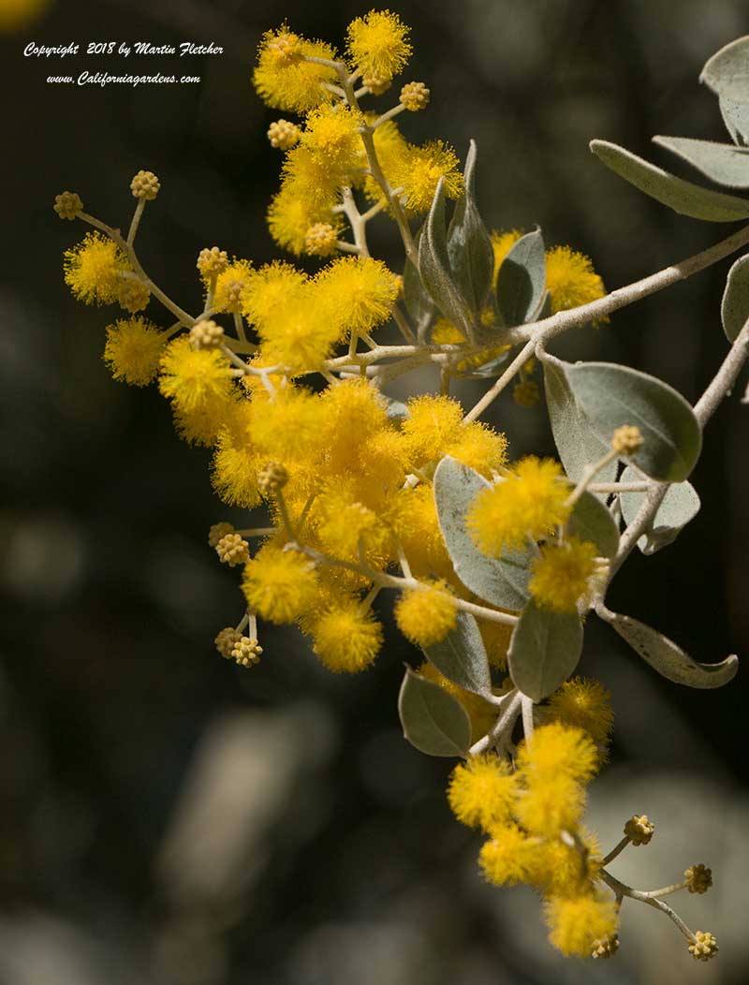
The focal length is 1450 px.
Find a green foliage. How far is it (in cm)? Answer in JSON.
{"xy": [462, 548], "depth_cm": 22.2}
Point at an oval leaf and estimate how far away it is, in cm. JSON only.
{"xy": [471, 242], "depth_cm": 25.1}
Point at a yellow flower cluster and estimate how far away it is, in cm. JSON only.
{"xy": [544, 823], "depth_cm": 20.4}
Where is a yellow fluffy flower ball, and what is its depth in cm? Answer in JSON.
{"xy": [520, 507], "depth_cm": 20.5}
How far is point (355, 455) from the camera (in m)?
0.23
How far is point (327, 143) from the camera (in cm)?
24.1
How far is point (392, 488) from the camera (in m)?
0.23
